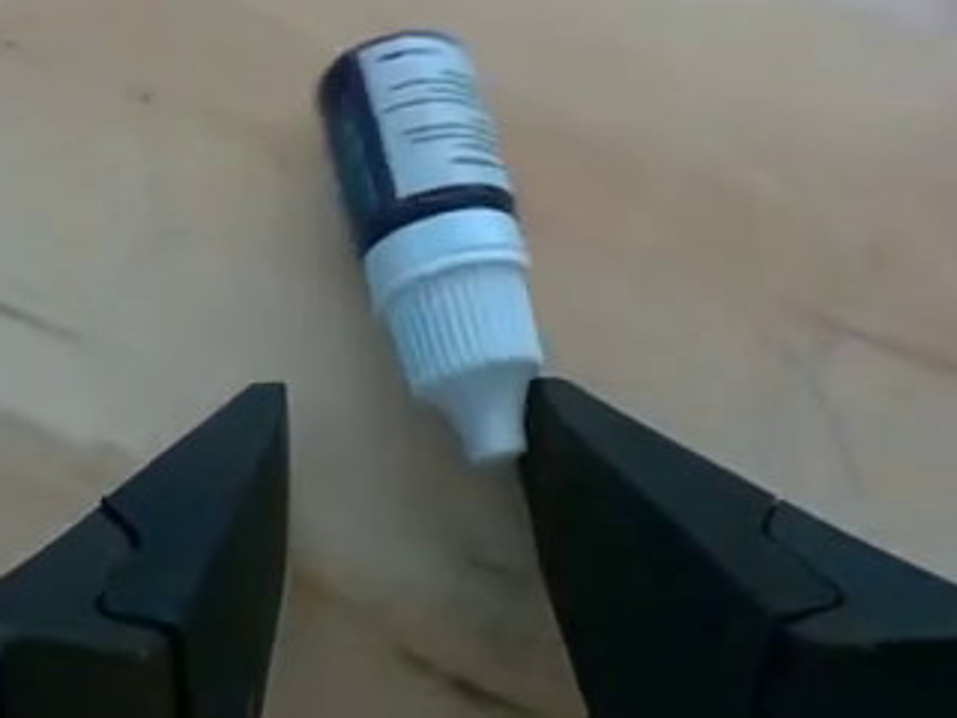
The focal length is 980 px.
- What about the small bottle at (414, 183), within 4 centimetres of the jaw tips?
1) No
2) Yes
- 2) Yes
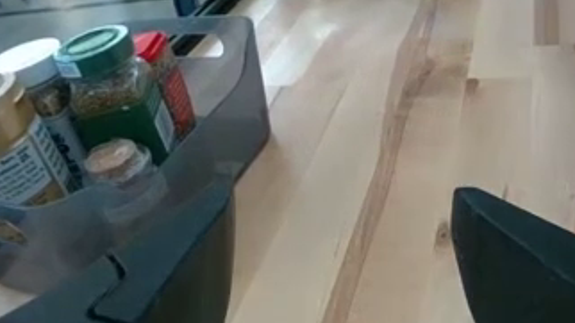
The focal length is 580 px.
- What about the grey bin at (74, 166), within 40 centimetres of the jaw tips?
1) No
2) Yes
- 2) Yes
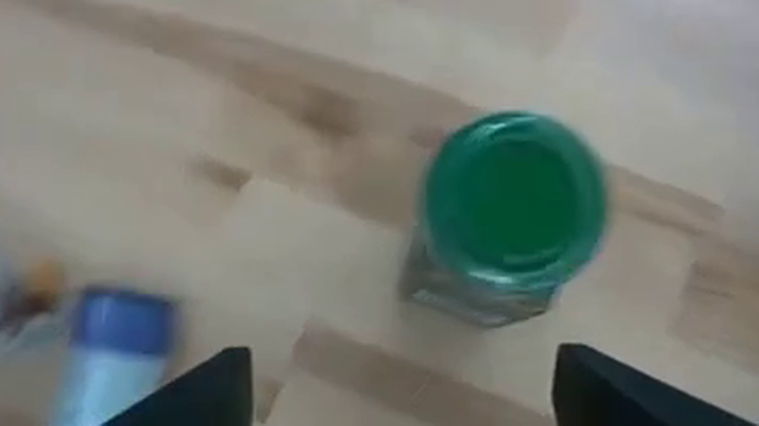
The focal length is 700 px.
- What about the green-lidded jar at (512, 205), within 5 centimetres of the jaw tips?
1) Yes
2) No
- 2) No
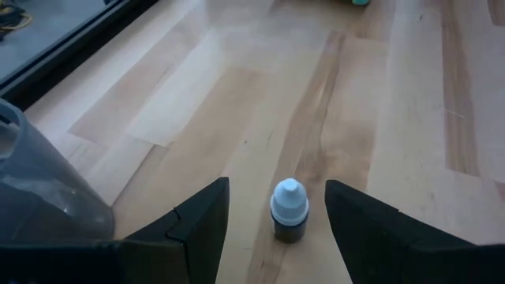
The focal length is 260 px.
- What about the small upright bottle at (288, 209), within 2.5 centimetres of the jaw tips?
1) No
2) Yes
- 2) Yes
